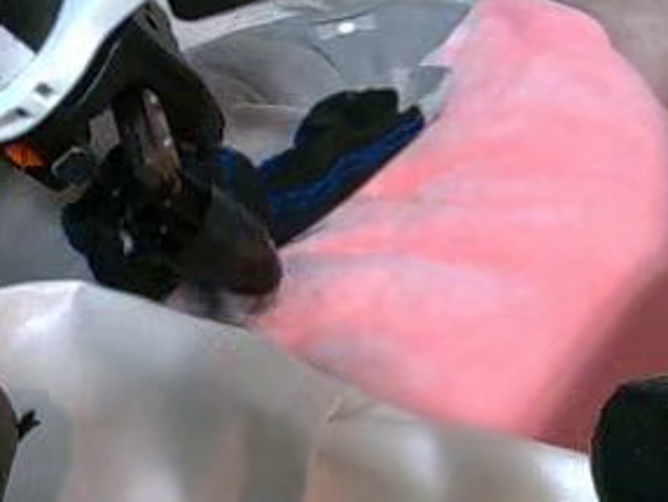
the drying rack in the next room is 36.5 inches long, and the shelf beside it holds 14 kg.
For this image, determine the depth of point (486, 187). I need it in cm. Roughly is fine. Answer: 39
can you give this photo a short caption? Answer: robot gripper reaching for laundry
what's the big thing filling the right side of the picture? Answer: it's a soft-looking pink piece of fabric.
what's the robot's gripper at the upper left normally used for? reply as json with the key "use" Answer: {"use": "grabbing and holding things"}
Depth of the dark blue-and-black garment seen at (311, 166) from the viewer? I need it in cm. Roughly is fine. Answer: 40
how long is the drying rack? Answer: 36.5 inches
